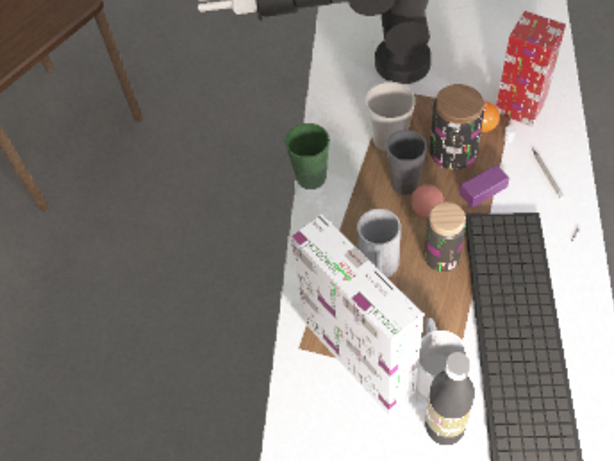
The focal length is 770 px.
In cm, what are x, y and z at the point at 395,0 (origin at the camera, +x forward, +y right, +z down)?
(139.6, 16.4, -42.4)

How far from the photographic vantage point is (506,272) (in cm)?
126.6

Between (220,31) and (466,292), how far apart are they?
156.2 centimetres

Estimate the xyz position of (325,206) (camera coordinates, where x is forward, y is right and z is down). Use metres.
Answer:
(1.384, 0.035, -0.043)

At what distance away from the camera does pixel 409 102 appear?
138.6cm

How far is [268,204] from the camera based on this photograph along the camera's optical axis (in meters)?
2.14

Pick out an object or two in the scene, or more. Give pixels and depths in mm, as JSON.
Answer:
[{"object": "box", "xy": [357, 313], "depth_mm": 996}, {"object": "bottle", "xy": [450, 401], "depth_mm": 1015}, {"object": "cup", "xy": [388, 106], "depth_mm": 1428}]

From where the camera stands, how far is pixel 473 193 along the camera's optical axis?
133.6 cm

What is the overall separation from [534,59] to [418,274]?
16.74 inches

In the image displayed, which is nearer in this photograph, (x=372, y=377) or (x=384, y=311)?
(x=384, y=311)

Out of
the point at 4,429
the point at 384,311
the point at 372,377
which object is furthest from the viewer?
the point at 4,429

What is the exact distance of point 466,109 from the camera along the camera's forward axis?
50.87 inches

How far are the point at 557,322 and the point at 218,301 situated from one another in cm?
99.6

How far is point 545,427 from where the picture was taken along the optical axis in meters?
1.13

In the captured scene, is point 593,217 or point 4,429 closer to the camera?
point 593,217

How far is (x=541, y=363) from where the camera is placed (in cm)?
118.0

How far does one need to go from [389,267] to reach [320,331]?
6.32 inches

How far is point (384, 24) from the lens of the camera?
4.707ft
